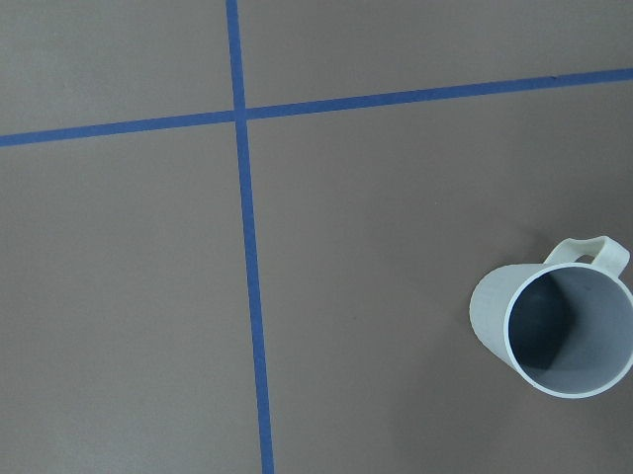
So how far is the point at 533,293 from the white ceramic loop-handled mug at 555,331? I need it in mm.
33 millimeters
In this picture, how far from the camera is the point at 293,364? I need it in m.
0.388 meters
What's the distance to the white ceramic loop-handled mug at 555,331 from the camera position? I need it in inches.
14.3 inches
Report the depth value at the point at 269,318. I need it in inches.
15.4 inches
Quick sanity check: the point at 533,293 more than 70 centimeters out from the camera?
No
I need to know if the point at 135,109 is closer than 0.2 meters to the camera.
No
